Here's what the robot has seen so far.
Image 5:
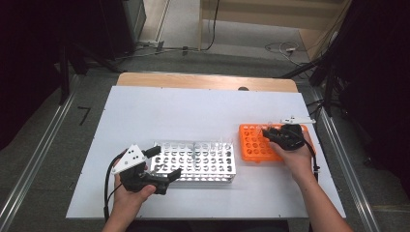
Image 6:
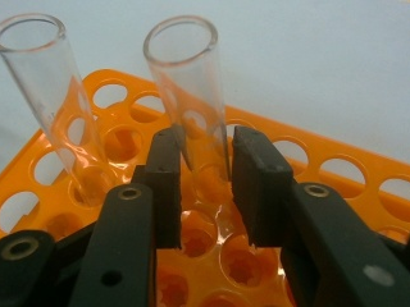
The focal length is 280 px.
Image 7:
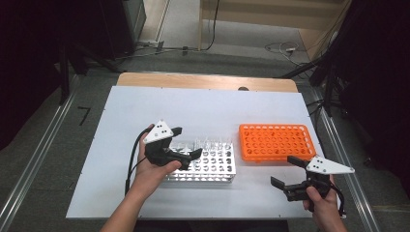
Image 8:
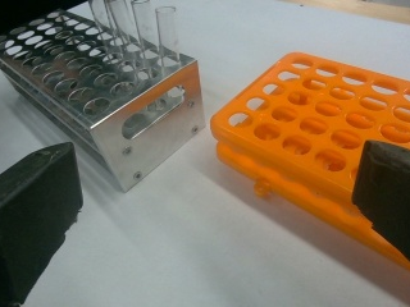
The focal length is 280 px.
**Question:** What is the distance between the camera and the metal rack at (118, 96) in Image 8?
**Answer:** about 0.200 m

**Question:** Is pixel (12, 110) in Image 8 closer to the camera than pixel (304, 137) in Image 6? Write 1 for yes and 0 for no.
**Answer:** 0

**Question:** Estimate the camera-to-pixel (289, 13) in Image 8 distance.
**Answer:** about 0.425 m

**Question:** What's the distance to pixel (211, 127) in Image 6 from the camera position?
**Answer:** about 0.073 m

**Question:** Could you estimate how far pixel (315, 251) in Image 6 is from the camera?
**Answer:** about 0.058 m

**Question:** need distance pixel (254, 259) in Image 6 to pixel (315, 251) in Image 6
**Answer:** about 0.045 m

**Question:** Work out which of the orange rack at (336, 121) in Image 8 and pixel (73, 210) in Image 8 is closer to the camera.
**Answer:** pixel (73, 210) in Image 8

